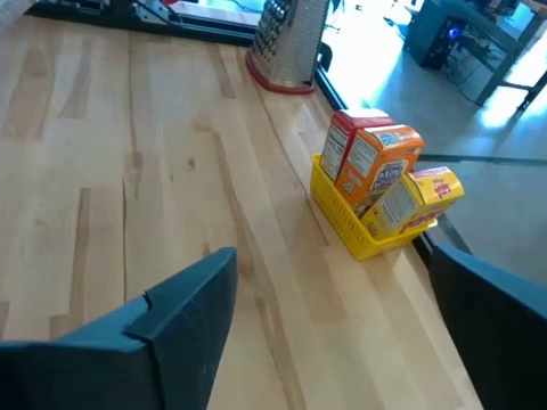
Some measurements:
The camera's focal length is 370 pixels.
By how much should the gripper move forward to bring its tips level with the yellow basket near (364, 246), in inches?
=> 11.6 inches
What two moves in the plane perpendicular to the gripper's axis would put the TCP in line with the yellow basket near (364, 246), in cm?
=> 5.6 centimeters to the right, 14.8 centimeters down
